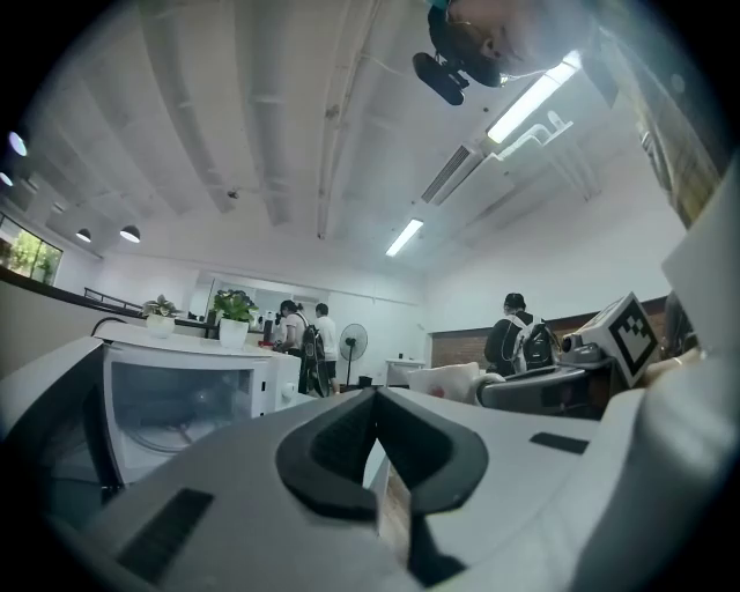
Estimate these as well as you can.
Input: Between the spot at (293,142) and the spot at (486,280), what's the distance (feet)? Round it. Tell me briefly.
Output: Taking depth into account, the spot at (293,142) and the spot at (486,280) are 13 ft apart.
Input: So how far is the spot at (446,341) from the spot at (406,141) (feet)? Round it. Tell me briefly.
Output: Between the spot at (446,341) and the spot at (406,141), the distance is 12 ft.
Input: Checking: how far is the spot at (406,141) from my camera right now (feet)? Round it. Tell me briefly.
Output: The spot at (406,141) is at a depth of 6 ft.
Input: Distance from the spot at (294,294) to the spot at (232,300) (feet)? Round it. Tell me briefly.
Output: The distance separating the spot at (232,300) and the spot at (294,294) is roughly 13 ft.
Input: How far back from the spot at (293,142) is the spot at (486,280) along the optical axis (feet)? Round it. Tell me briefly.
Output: The range offset of the spot at (486,280) beyond the spot at (293,142) is 3 ft.
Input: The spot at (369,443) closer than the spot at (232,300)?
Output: yes
